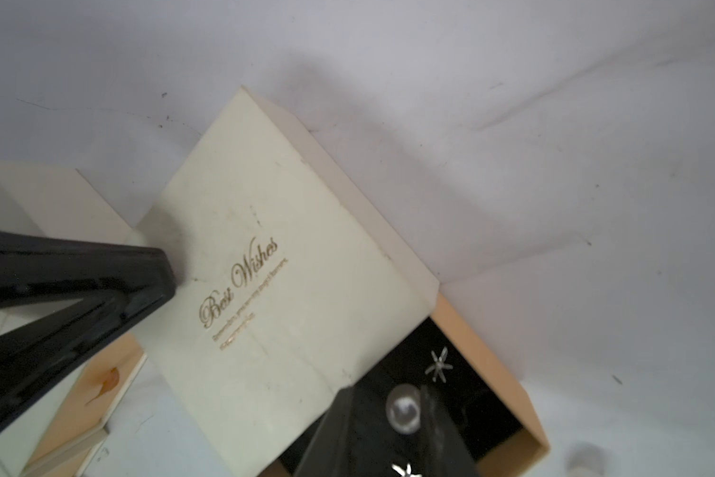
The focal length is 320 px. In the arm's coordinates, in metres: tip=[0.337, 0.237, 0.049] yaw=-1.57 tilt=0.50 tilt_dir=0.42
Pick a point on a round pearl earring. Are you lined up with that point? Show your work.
Round pearl earring: pixel (403, 408)
Where the gripper would land: (396, 390)
Gap right in the picture ≈ 0.003 m
Gap up in the picture ≈ -0.005 m
Picture right, in the arm's axes = (cos(yaw), sin(yaw)) = (cos(-1.57), sin(-1.57)) = (0.001, -1.000)
Picture up, in the arm's axes = (-sin(yaw), cos(yaw)) = (1.000, 0.001)
Move = gap right × picture right + gap up × picture up = 0.003 × (0.001, -1.000) + (-0.005) × (1.000, 0.001) = (-0.005, -0.003) m
New position = tip + move = (0.337, 0.237) + (-0.005, -0.003) = (0.332, 0.234) m
Length of the move = √((-0.005)² + (-0.003)²) = 0.006 m
Lined up (within 0.02 m)? 0.006 < 0.02, so yes
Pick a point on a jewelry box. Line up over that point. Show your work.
Jewelry box: pixel (284, 260)
Where the gripper would land: (396, 390)
Gap right in the picture ≈ -0.035 m
Gap up in the picture ≈ 0.041 m
Picture right, in the arm's axes = (cos(yaw), sin(yaw)) = (cos(-1.57), sin(-1.57)) = (0.001, -1.000)
Picture up, in the arm's axes = (-sin(yaw), cos(yaw)) = (1.000, 0.001)
Move = gap right × picture right + gap up × picture up = -0.035 × (0.001, -1.000) + 0.041 × (1.000, 0.001) = (0.041, 0.035) m
New position = tip + move = (0.337, 0.237) + (0.041, 0.035) = (0.378, 0.272) m
Length of the move = √(0.041² + 0.035²) = 0.054 m
Lined up to begin with (within 0.02 m)? 0.054 ≥ 0.02, so no
